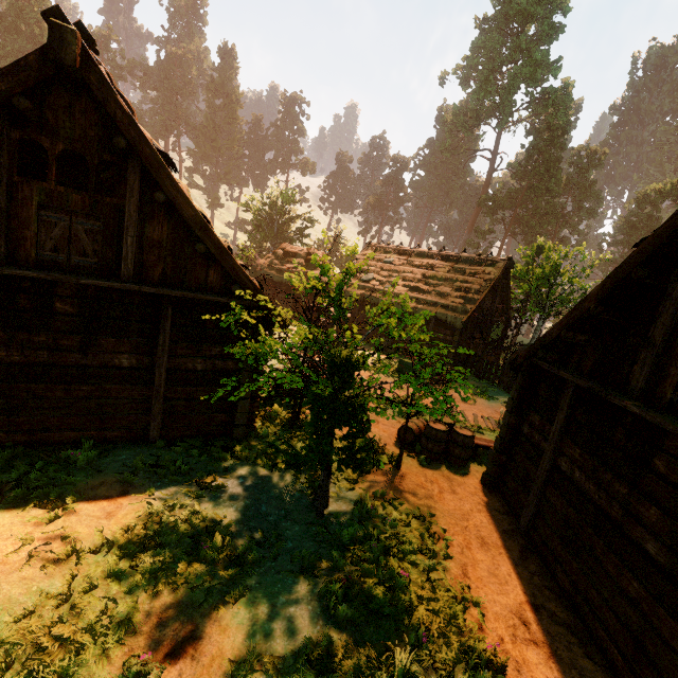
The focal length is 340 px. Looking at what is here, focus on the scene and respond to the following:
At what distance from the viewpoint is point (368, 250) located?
99.6 ft

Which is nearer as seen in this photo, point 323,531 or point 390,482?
point 323,531

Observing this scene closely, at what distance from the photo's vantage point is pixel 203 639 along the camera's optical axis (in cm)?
440

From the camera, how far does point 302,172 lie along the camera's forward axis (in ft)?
216

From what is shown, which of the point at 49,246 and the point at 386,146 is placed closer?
the point at 49,246

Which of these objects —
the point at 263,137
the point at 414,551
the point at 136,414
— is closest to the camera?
the point at 414,551

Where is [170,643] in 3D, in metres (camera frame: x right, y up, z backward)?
(-2.14, -3.86, -4.30)

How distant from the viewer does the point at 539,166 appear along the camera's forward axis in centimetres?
4850

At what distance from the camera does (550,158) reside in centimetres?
4728

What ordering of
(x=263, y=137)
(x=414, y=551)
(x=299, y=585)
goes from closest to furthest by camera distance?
(x=299, y=585)
(x=414, y=551)
(x=263, y=137)

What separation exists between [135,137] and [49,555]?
23.2 ft

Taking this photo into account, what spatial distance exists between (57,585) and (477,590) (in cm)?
638

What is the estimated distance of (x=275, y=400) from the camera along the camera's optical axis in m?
11.7

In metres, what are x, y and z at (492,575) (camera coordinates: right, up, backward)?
(2.83, -4.38, -6.27)

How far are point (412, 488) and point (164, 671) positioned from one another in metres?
5.91

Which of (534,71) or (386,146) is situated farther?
(386,146)

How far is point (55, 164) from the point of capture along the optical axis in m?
6.45

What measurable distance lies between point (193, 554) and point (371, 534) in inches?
125

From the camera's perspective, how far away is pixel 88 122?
6.51m

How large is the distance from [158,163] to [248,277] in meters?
2.78

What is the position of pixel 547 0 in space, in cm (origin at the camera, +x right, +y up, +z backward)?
(2779, 4518, -4525)

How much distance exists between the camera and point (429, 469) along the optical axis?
9.52m

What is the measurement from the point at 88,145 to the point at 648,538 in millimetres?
11543
